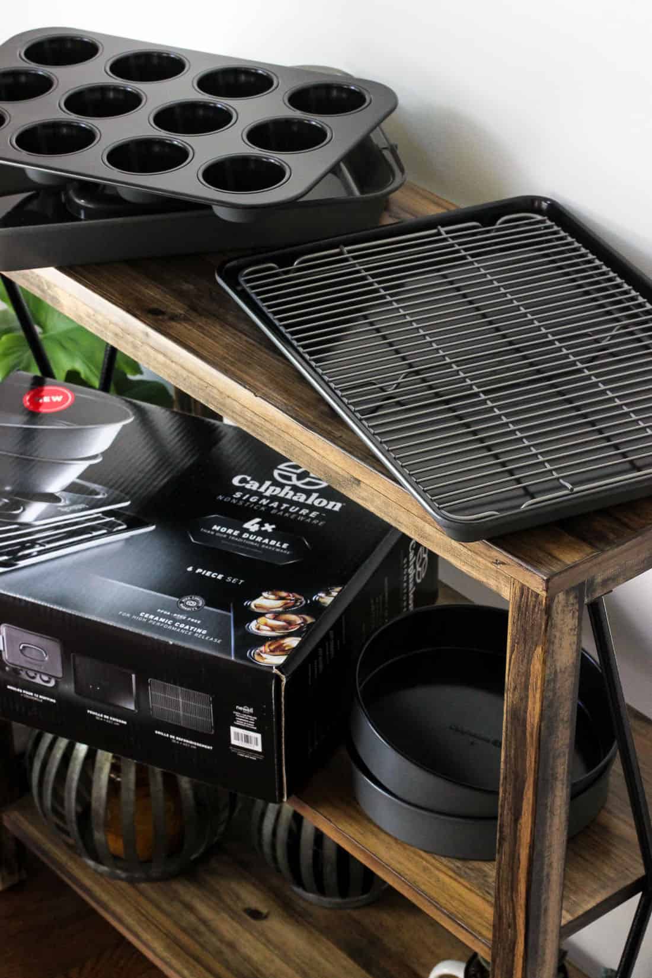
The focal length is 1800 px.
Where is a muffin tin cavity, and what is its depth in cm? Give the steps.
Position in the image: (147, 154)
Edge pixels: (106, 156), (192, 153)
Size in the image = √((192 - 106)² + (156 - 153)²) = 86 px
Physical size ≈ 6.8 cm
Distance = focal length × physical size / size in the image = 1800 × 6.8 / 86 = 142.3 cm
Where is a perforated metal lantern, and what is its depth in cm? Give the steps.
Position in the image: (123, 809)
Edge pixels: (28, 768), (211, 844)
Size in the image = √((211 - 28)² + (844 - 768)²) = 198 px
Physical size ≈ 19.5 cm
Distance = focal length × physical size / size in the image = 1800 × 19.5 / 198 = 177.3 cm
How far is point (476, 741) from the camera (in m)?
1.469
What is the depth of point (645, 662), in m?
1.570
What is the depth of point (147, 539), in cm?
153.3
